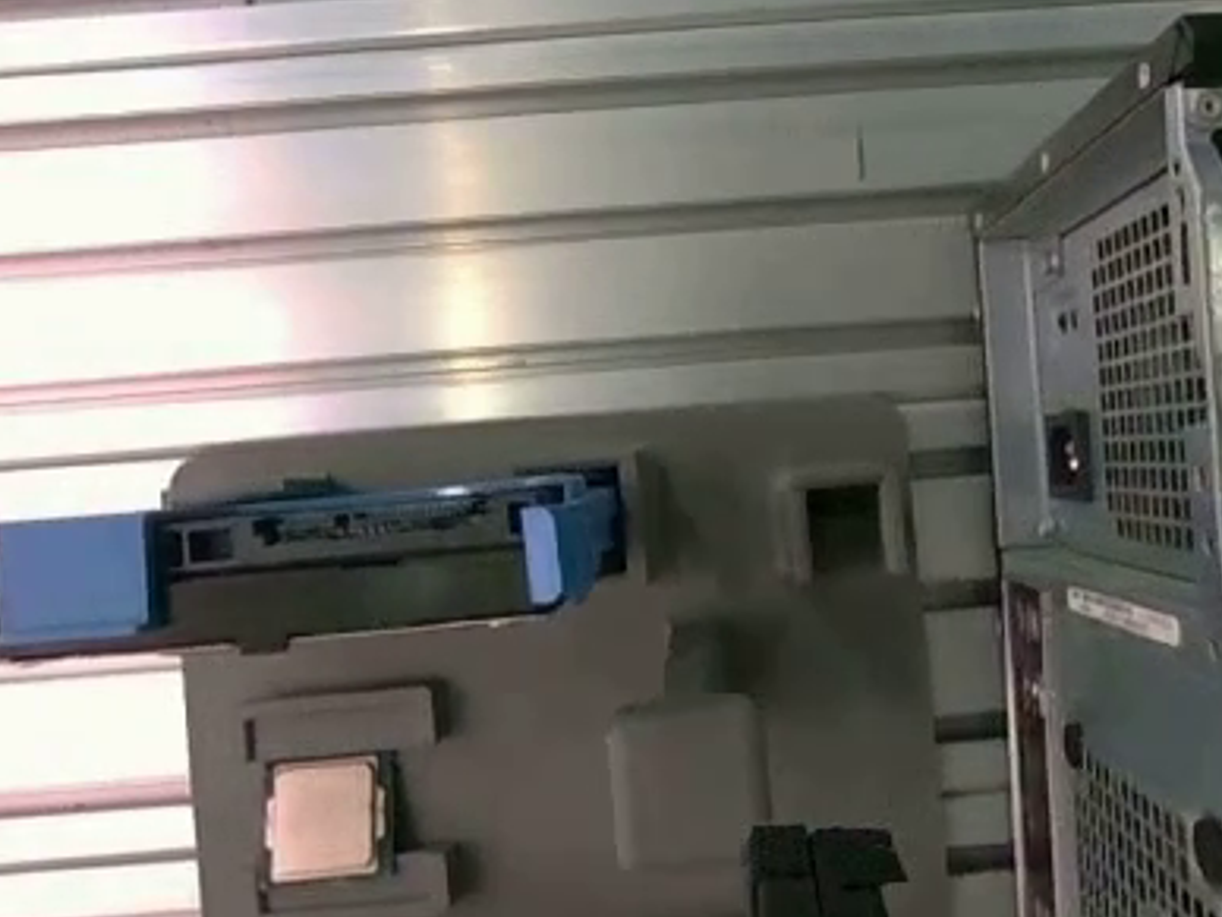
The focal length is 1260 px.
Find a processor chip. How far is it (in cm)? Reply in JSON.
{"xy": [322, 814], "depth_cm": 35.5}
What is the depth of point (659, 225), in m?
0.382
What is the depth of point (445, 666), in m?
0.365
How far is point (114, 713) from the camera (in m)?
0.371
